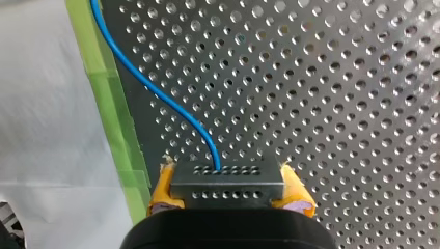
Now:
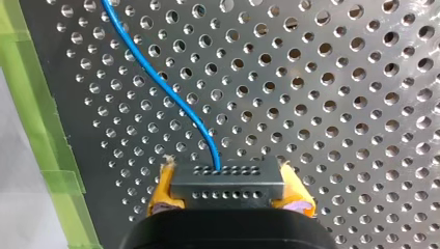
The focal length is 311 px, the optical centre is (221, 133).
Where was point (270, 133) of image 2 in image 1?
[294, 145]
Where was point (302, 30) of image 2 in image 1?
[318, 73]
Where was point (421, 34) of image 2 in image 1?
[407, 77]
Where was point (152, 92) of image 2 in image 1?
[205, 114]
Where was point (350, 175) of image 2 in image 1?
[355, 176]
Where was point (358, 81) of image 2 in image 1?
[360, 109]
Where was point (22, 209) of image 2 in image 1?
[99, 199]
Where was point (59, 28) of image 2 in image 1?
[140, 69]
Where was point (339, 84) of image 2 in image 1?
[346, 111]
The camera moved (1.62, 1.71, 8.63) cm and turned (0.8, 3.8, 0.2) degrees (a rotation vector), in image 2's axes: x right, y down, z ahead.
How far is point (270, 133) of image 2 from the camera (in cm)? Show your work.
Match in image 1: (294, 145)
Lens distortion: small
Without the rotation = (294, 145) rotated by (-0.8, -3.8, -0.2) degrees = (273, 149)
Parallax in y = 149 − 133 = 16 px
Pixels from centre = 149 − 133 = 16 px
Depth = (focal length × move down − pixels from centre × move ahead) ÷ parallax = (311 × 1.71 − 16 × 8.63) ÷ 16 = (531.81 − 138.08) ÷ 16 = 393.73 ÷ 16 = 24.6 cm
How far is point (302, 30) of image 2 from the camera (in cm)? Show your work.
Match in image 1: (318, 73)
Lens distortion: small
Without the rotation = (318, 73) rotated by (-0.8, -3.8, -0.2) degrees = (295, 78)
Parallax in y = 78 − 30 = 48 px
Pixels from centre = 78 − 133 = -55 px
Depth = (focal length × move down − pixels from centre × move ahead) ÷ parallax = (311 × 1.71 − (-55) × 8.63) ÷ 48 = (531.81 − (-474.65)) ÷ 48 = 1006.46 ÷ 48 = 21.0 cm
